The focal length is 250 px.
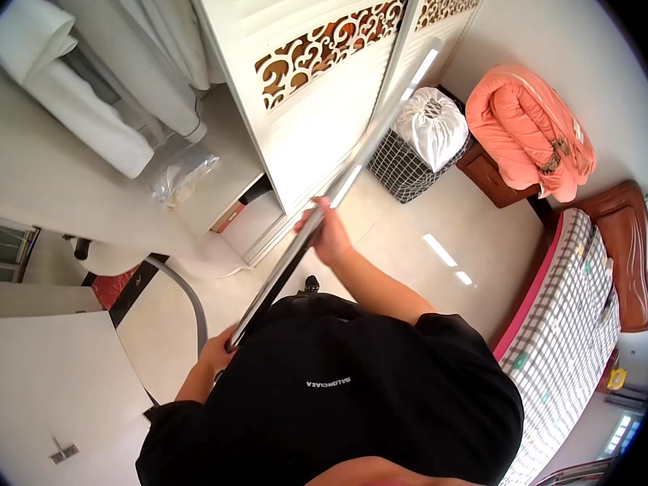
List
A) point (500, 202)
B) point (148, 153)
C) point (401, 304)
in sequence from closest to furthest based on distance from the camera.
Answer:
point (401, 304), point (148, 153), point (500, 202)

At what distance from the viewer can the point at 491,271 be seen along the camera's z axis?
57.94 inches

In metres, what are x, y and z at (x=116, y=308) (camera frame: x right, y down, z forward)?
(-1.512, 0.486, 1.300)

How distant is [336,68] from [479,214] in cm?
161.4

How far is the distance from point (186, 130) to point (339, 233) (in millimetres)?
397

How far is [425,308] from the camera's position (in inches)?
16.07

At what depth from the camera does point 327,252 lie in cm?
46.9

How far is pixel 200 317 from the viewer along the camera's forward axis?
1.013 metres

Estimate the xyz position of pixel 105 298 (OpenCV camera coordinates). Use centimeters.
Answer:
(-162.4, 42.2, 128.3)

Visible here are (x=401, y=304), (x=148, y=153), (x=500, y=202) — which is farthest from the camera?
(x=500, y=202)

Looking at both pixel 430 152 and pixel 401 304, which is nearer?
pixel 401 304

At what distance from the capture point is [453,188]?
5.875ft

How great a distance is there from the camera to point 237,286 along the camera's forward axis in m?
1.345

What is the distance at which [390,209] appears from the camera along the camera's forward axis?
1.464 meters

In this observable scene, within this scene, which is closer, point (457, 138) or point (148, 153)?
point (148, 153)

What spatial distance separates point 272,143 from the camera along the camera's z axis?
2.227ft

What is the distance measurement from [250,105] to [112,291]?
68.34 inches

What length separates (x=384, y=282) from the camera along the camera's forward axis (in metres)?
0.413

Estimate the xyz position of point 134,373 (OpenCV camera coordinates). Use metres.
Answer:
(-1.322, 0.942, 1.193)

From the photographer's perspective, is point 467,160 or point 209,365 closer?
point 209,365

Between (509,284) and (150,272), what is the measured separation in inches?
97.46

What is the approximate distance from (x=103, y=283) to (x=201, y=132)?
5.460ft

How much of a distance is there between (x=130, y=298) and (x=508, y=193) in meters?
2.652
